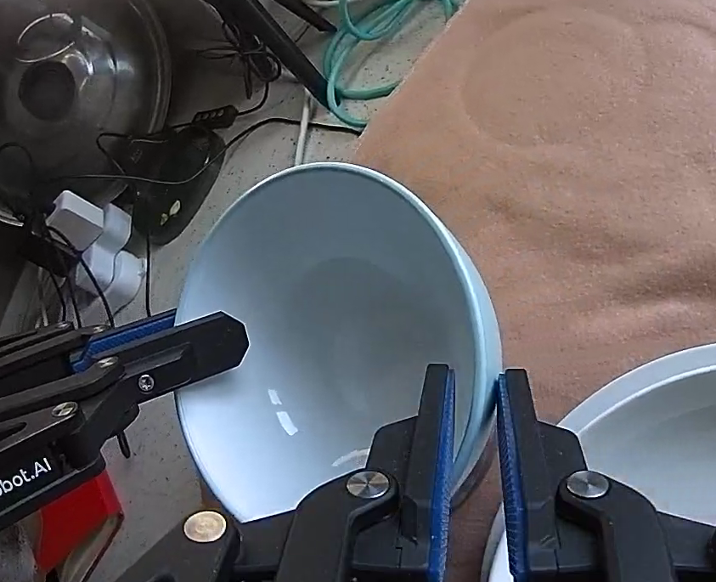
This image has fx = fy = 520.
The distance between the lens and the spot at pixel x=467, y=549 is 227 mm.
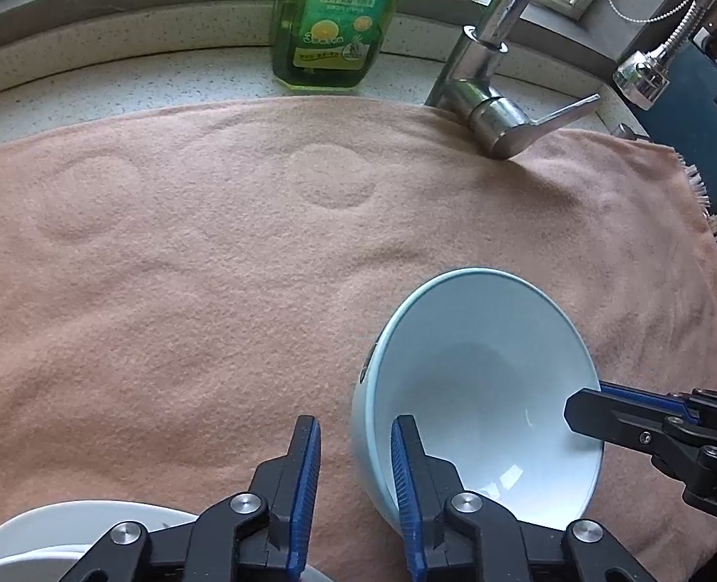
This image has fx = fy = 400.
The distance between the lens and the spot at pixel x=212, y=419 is 138 mm.
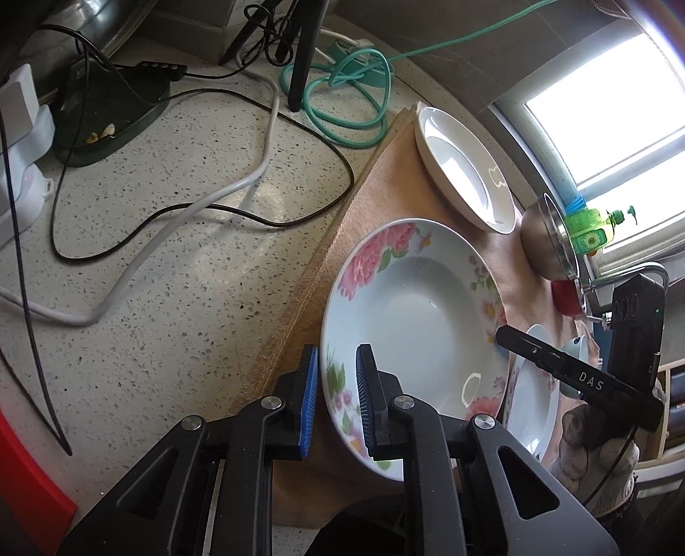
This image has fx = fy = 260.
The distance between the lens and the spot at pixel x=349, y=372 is 134 mm.
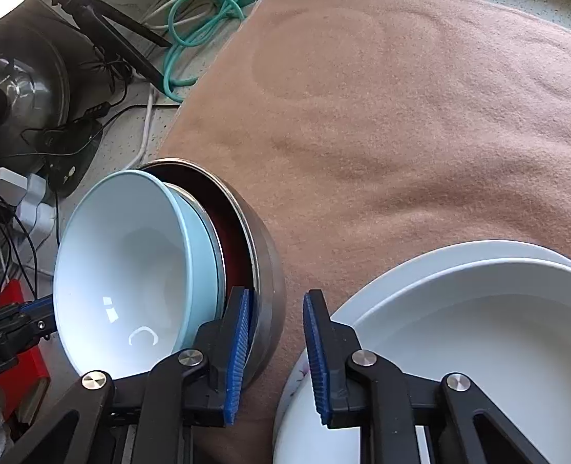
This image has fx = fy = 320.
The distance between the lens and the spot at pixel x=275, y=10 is 268 mm.
